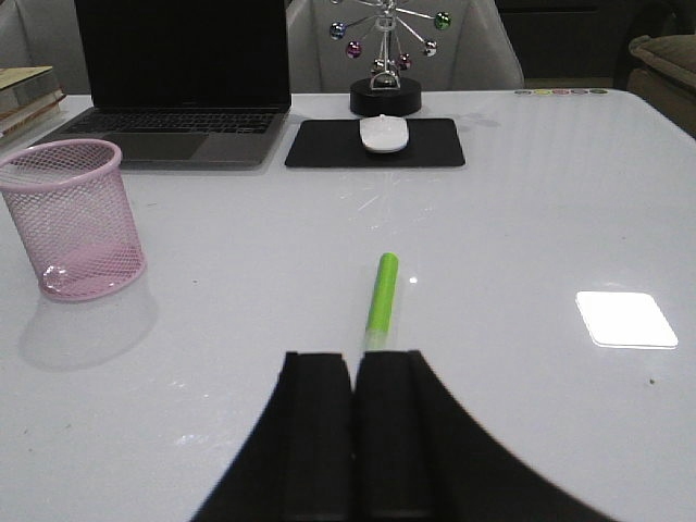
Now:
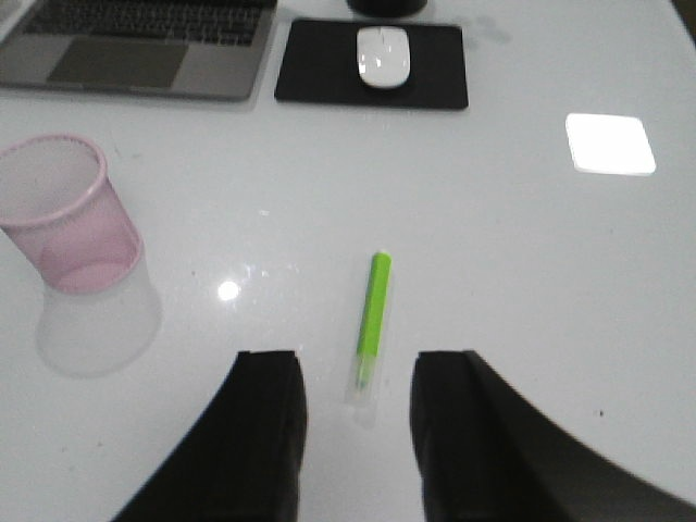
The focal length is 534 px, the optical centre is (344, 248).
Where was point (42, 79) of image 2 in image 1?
hidden
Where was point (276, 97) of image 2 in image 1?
[286, 165]
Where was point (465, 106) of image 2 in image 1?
[463, 164]
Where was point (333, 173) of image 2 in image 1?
[338, 209]
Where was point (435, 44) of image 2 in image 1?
[431, 129]
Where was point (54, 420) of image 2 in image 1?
[24, 405]
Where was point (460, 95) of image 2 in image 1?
[457, 156]
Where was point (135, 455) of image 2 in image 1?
[109, 435]
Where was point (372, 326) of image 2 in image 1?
[380, 310]
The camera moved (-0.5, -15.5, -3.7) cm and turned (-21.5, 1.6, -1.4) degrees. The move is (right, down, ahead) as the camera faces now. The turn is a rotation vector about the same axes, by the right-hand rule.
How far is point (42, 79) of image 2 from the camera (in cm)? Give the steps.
In image 1: hidden, so can't triangulate
Depth by eye ≈ 57.2 cm
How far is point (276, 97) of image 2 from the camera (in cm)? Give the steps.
In image 1: (286, 165)
Lens distortion: small
With the camera's turn undone = (286, 165) rotated by (21.5, -1.6, 1.4) degrees = (266, -67)
Parallax in y = -67 − 97 = -164 px
Pixels from centre = -67 − 248 = -315 px
Depth = (focal length × move down − pixels from centre × move ahead) ÷ parallax = (534 × (-15.5) − (-315) × (-3.7)) ÷ (-164) = (-8277 − 1165.5) ÷ (-164) = -9442.5 ÷ (-164) = 57.6 cm
